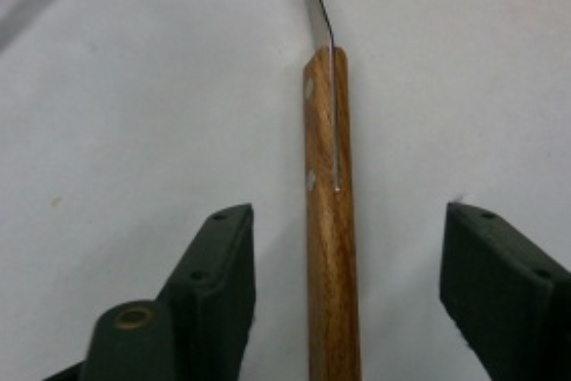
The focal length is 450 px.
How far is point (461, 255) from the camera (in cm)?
9.1
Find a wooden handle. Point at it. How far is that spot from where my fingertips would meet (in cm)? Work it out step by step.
Where the fingertips would meet: pixel (350, 236), depth ≈ 11.4 cm
Wooden handle: pixel (332, 293), depth ≈ 11.7 cm
Forward = object depth - fingertip depth = 11.7 - 11.4 = 0.3 cm
Right of the fingertips ≈ -0.4 cm
Down from the fingertips ≈ 1.5 cm
Straight-line distance = sqrt(forward^2 + right^2 + down^2) = sqrt(0.3^2 + (-0.4)^2 + 1.5^2) = 1.6 cm
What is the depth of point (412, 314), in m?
0.129
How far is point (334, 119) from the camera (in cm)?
12.4
